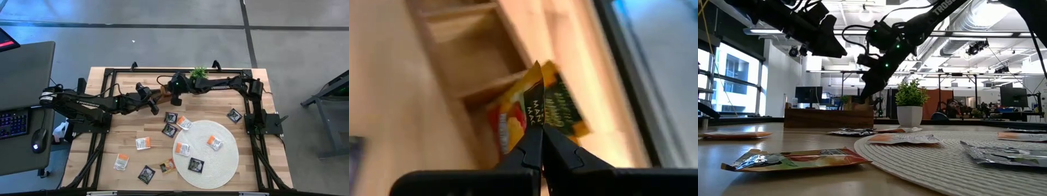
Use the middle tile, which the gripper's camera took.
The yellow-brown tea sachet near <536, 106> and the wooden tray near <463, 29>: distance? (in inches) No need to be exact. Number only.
5
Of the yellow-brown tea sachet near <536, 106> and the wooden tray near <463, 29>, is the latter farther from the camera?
yes
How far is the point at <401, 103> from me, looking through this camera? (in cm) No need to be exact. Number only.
17
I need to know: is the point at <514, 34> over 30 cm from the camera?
no
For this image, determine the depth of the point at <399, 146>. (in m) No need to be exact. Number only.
0.16
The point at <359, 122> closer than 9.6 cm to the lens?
no
